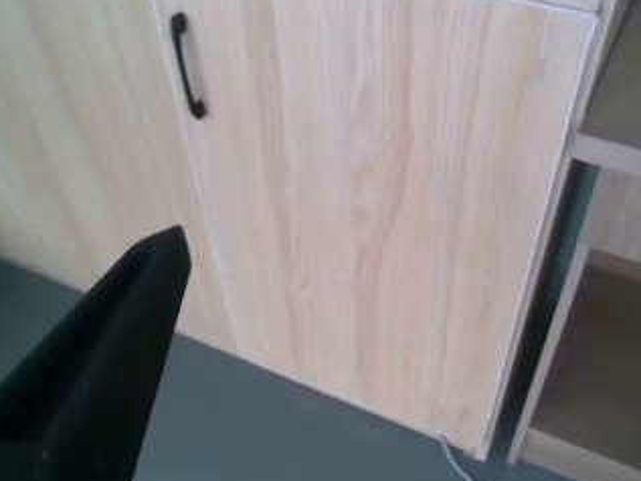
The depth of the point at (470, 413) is 0.961 m.
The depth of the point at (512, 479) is 1.058 m.
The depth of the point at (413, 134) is 0.668 m.
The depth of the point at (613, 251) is 0.665 m.
